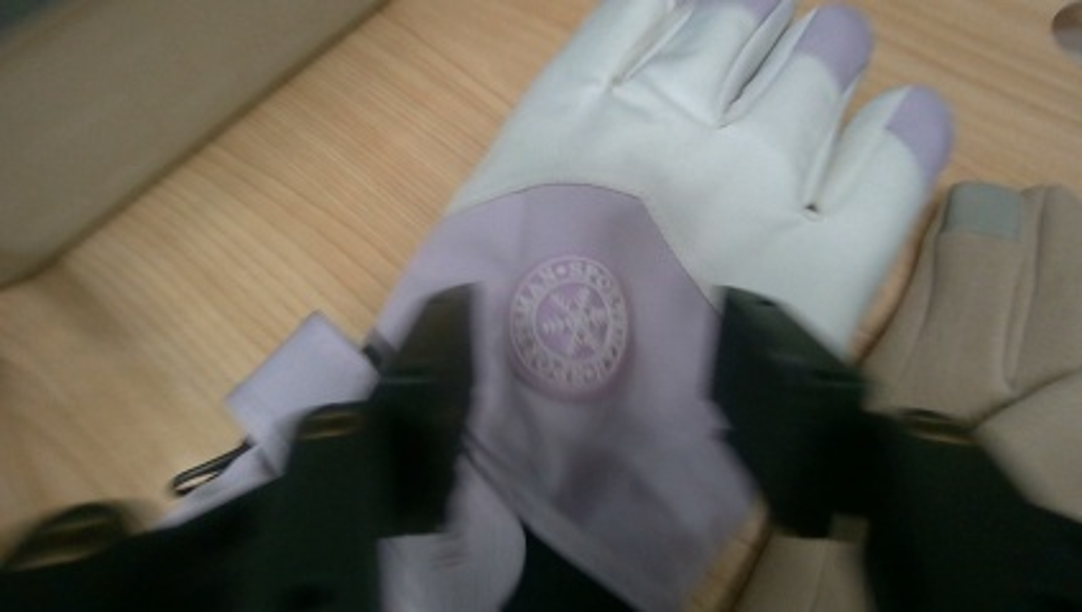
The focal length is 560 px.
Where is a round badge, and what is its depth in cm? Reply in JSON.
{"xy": [570, 327], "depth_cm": 9.3}
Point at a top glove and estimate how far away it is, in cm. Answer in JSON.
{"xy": [639, 256], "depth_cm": 9.9}
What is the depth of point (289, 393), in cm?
9.5
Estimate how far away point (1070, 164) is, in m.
0.205
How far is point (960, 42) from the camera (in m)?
0.234
